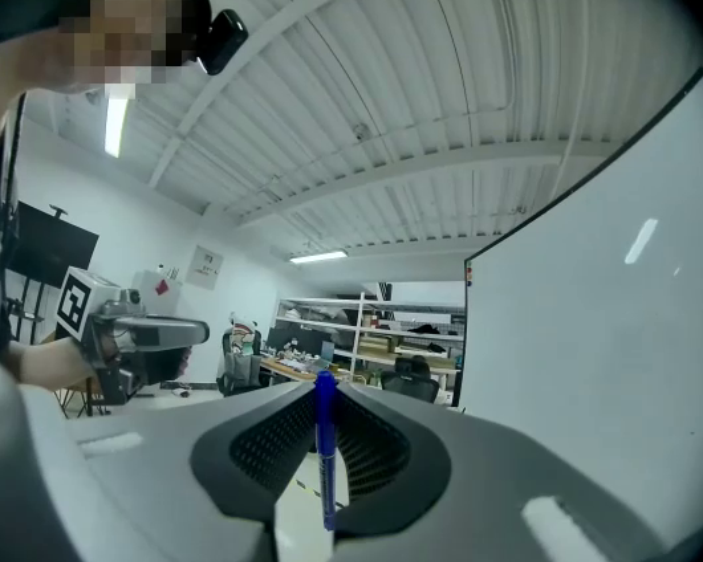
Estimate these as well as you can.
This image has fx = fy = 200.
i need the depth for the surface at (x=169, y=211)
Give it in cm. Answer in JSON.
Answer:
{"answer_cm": 218.1}
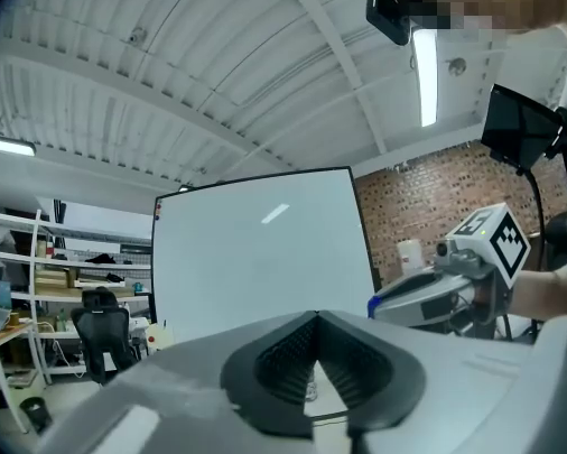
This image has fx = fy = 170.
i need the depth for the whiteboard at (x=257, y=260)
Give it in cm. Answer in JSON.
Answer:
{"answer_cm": 80.3}
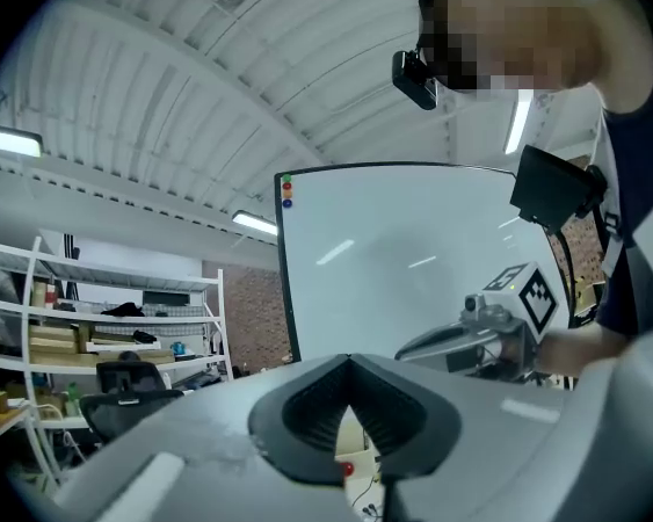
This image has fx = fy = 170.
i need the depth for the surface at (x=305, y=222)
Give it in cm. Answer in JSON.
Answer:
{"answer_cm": 49.4}
